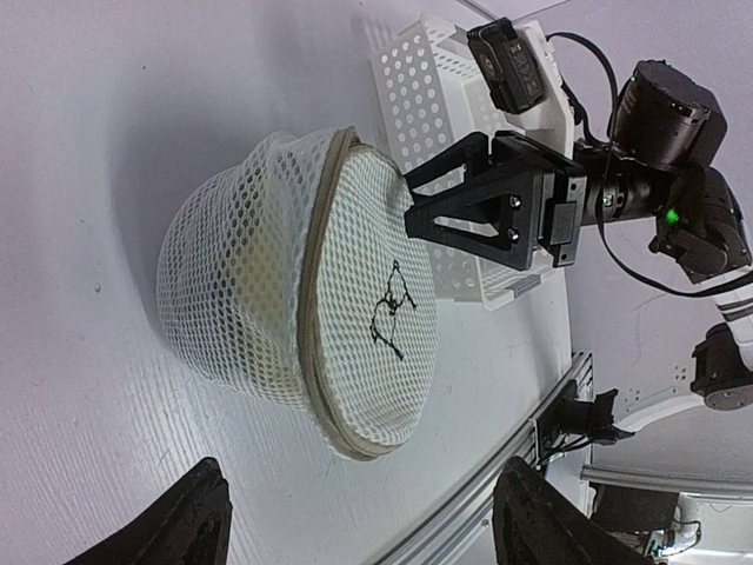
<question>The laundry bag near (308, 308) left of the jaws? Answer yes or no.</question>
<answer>yes</answer>
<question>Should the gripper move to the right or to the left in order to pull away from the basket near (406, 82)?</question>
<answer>left</answer>
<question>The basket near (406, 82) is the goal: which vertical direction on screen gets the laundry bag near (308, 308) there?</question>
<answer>up</answer>
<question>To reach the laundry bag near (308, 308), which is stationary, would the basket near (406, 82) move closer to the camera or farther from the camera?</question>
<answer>closer</answer>
